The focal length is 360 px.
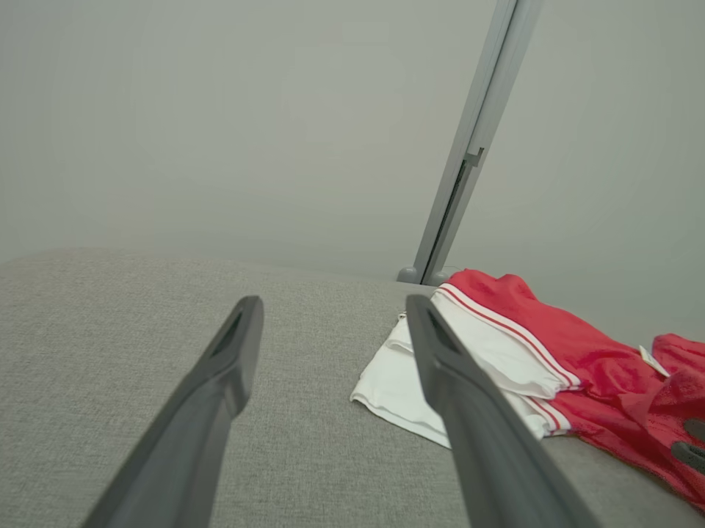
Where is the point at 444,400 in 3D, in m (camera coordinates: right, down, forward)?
(0.019, 0.029, 0.076)

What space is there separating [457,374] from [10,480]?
8.79 inches

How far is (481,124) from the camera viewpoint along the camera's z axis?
2.154ft

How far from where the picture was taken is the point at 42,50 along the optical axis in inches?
21.57

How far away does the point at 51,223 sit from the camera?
677 millimetres

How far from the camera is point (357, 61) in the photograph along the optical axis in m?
0.60

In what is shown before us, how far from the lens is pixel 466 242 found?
0.76 m

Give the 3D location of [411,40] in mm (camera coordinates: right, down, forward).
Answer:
(93, -356, 588)

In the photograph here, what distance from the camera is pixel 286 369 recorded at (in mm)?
257

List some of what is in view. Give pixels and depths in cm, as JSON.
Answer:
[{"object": "garment", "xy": [577, 367], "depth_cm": 30.5}]

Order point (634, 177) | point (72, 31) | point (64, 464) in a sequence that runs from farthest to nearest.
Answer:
point (634, 177) > point (72, 31) > point (64, 464)

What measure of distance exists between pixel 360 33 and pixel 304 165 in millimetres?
226

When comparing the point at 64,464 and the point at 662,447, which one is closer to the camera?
the point at 64,464

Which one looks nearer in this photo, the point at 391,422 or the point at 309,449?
the point at 309,449

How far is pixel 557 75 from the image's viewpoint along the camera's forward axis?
2.054ft

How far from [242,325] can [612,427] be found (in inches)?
11.14

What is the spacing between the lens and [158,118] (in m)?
0.61

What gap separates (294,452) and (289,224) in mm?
556
